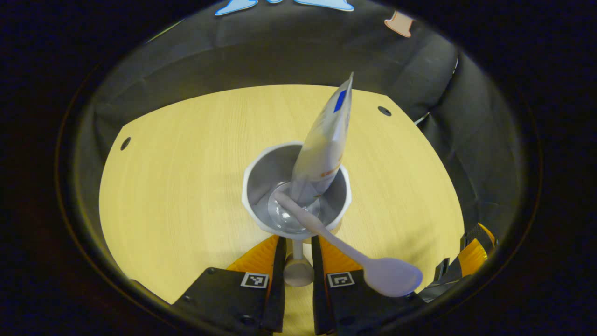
I need to know which of the surface at column 344, row 68 and the surface at column 184, row 138 is farther from the camera. Answer: surface at column 344, row 68
closer to camera: the surface at column 390, row 80 or the surface at column 361, row 187? Answer: surface at column 361, row 187
What distance separates the surface at column 234, row 85 from the camera in centimetres? Answer: 39.3
Please tell me the depth of the surface at column 267, row 80 as seen from the camera. Give it in centimetres. Answer: 41.1
